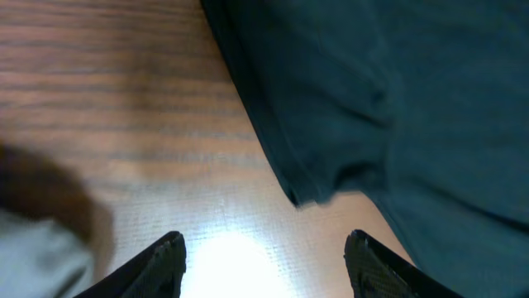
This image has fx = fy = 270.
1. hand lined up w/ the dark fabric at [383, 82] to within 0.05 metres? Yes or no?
no
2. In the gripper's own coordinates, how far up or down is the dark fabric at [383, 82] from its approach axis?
0.032 metres up
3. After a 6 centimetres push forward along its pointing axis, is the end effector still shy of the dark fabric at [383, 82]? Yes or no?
yes
